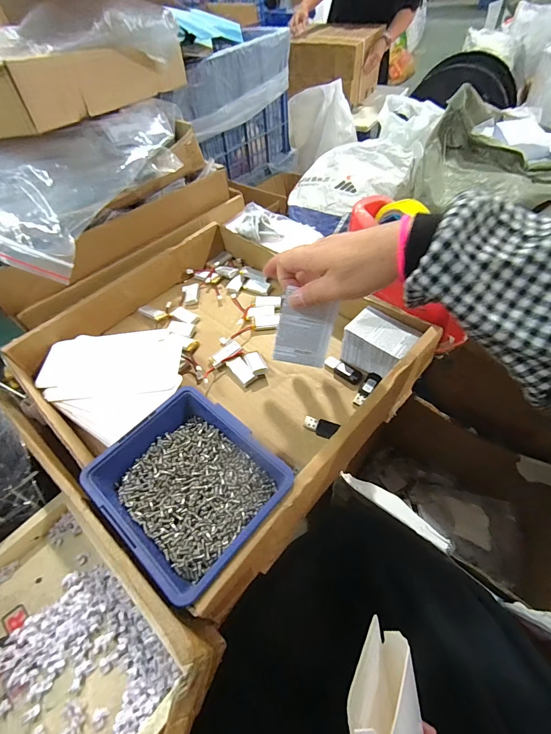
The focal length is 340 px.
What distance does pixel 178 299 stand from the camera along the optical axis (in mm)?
506

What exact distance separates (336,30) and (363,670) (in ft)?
7.97

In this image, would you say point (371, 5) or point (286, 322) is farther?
point (371, 5)

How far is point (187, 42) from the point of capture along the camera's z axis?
1125 millimetres

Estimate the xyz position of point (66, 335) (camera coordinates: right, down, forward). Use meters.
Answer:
(-0.265, -0.040, 0.434)

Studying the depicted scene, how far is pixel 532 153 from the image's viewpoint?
3.621ft

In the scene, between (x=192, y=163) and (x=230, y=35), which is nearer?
(x=192, y=163)

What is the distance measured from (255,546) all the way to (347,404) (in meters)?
0.18

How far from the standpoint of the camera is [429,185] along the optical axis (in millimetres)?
1070

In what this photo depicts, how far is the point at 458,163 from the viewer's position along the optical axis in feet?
3.56

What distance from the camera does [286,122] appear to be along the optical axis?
1515 millimetres

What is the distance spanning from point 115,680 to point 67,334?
1.181 ft

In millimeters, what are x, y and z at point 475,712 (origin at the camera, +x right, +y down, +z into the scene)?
(180, 312, 308)

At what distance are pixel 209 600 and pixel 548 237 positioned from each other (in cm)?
32.9

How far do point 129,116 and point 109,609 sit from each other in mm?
572

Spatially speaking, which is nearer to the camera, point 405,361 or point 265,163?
point 405,361

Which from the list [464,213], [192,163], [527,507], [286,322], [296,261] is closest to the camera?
[464,213]

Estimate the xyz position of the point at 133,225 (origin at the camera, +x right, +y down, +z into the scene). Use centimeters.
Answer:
(-20.3, -20.3, 49.2)

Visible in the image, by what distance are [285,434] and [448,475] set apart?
2.453 feet

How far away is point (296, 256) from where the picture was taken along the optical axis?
0.951 ft

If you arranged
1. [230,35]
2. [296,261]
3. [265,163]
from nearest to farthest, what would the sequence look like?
[296,261] < [230,35] < [265,163]

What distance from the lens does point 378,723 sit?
0.735 feet

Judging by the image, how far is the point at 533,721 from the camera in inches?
11.92
